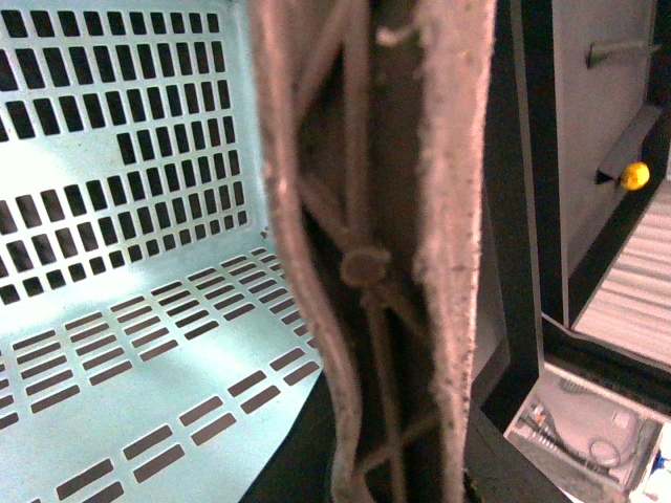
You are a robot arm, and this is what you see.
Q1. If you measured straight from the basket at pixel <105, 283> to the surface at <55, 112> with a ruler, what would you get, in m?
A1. 0.120 m

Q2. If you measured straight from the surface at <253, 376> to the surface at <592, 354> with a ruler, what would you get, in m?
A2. 0.910 m

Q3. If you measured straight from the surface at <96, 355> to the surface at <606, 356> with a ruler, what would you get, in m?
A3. 0.977 m

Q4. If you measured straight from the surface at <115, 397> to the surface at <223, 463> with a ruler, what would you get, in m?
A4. 0.081 m

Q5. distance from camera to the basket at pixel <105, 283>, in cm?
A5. 30.8 cm

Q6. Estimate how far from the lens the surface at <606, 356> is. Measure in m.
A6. 0.892 m

